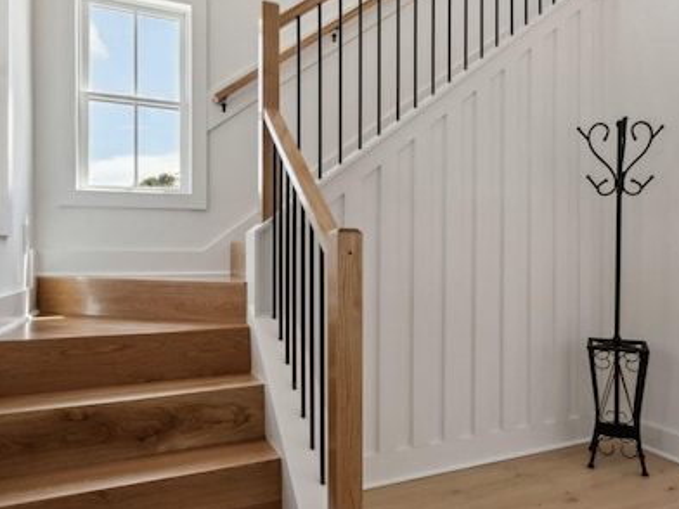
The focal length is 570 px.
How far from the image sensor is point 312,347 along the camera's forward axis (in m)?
1.94

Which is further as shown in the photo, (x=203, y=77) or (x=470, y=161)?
(x=203, y=77)

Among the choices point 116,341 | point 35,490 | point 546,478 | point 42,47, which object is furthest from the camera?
point 42,47

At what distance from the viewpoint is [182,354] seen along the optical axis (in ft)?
7.77

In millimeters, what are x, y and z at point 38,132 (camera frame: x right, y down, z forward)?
(-1677, -689, 3358)

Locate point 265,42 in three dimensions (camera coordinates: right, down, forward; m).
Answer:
(-0.32, -0.96, 2.60)

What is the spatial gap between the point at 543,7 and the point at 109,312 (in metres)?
3.29

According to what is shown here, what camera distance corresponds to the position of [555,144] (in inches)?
125

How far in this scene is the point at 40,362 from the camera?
2.22 meters

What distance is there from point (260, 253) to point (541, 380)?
179 cm

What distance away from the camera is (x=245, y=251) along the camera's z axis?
114 inches

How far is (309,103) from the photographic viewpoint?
12.2 feet

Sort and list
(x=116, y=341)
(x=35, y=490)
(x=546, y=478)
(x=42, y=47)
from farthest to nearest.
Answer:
1. (x=42, y=47)
2. (x=546, y=478)
3. (x=116, y=341)
4. (x=35, y=490)

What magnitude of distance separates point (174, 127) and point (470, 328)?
7.26 ft

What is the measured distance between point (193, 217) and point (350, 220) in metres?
1.31

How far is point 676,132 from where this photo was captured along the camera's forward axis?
116 inches

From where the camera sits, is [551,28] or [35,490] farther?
[551,28]

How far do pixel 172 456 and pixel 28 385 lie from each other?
61cm

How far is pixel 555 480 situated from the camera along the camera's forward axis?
2.73 metres

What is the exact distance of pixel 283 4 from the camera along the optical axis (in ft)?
12.4

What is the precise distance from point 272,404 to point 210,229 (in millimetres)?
1789

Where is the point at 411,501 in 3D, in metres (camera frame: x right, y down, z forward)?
(0.33, 1.12, 2.57)

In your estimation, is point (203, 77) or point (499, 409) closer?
point (499, 409)
